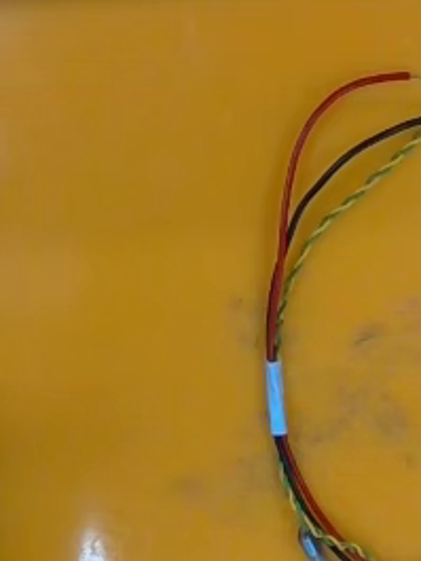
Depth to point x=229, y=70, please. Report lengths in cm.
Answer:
21.7 cm
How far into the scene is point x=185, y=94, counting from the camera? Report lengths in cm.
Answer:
22.0 cm
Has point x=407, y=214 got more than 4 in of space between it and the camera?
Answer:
Yes
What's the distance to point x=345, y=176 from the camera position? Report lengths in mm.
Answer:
222 mm
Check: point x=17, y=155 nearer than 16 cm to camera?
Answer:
No
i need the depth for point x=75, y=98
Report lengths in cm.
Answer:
22.4 cm
